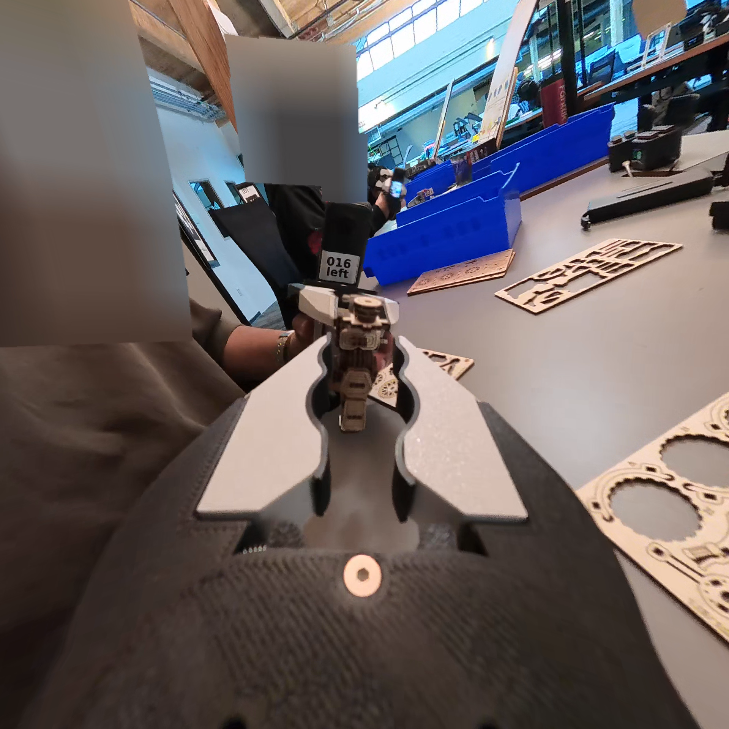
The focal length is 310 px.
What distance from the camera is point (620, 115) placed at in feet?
11.127

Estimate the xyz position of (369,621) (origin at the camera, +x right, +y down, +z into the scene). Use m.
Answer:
(0.001, 0.038, 0.045)

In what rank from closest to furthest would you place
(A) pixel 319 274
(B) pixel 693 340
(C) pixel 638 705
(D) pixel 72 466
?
(C) pixel 638 705 → (D) pixel 72 466 → (B) pixel 693 340 → (A) pixel 319 274

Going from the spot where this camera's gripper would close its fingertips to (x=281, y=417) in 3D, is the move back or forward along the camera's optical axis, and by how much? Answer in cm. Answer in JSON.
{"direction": "back", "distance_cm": 6.6}

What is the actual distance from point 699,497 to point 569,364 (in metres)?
0.127

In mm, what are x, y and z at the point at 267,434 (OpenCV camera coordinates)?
(-26, 19, 81)

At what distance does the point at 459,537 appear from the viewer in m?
0.065

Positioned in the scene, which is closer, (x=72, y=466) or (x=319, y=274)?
(x=72, y=466)

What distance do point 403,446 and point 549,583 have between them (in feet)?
0.124

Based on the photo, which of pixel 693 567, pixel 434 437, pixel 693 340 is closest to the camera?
pixel 434 437

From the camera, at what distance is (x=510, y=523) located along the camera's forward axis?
6.2 centimetres

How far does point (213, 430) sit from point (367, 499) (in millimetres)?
176

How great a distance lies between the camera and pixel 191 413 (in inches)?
11.46

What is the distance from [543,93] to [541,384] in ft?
3.665

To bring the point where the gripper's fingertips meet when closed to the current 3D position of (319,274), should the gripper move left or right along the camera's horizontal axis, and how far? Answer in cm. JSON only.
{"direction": "left", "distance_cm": 4.7}

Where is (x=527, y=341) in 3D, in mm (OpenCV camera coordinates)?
(162, -23, 305)

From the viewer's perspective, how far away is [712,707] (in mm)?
103

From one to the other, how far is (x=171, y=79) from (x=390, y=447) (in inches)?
251.01

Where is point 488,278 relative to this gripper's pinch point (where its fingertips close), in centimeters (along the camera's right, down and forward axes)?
(18.6, -11.5, 30.7)

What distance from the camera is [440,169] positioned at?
1488mm

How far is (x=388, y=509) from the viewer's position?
21.6cm

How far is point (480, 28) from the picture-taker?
477.7cm

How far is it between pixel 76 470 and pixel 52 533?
0.035 meters

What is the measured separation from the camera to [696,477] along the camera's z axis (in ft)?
0.514

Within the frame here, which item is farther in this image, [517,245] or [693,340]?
[517,245]

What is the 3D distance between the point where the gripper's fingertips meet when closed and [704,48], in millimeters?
2658

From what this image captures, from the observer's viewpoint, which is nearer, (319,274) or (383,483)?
(383,483)
